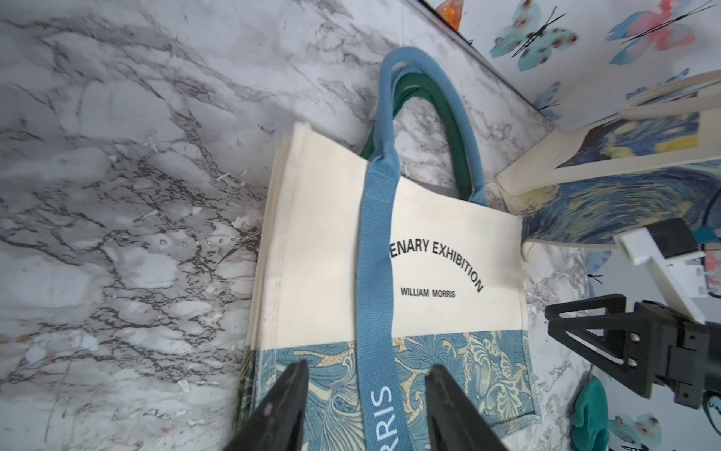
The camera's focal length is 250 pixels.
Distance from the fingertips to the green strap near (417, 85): 30.8cm.
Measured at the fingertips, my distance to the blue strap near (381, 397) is 12.6cm.
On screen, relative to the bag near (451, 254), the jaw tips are lower.
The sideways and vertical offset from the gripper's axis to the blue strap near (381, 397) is 1.4cm right and 11.0cm down.
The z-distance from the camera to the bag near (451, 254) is 27.3cm.
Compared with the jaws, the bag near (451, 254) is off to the right.
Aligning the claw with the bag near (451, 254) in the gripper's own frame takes 9.5cm right and 5.8cm down.
